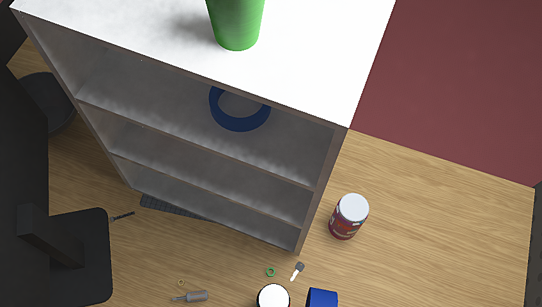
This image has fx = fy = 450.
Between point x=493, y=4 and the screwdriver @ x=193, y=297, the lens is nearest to the screwdriver @ x=193, y=297.
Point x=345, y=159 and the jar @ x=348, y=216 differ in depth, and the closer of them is the jar @ x=348, y=216.
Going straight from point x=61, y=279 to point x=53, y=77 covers 50.7 cm.
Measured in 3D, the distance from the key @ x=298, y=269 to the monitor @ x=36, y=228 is 54.3 cm.
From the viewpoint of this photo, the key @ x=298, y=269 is 102.7 cm away.
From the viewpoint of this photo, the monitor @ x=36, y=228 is 78.2 cm away.
